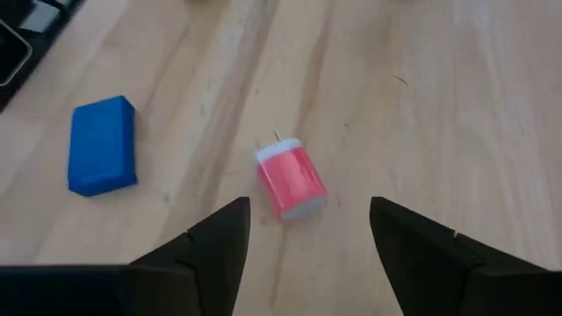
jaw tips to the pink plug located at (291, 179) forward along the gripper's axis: 3 centimeters
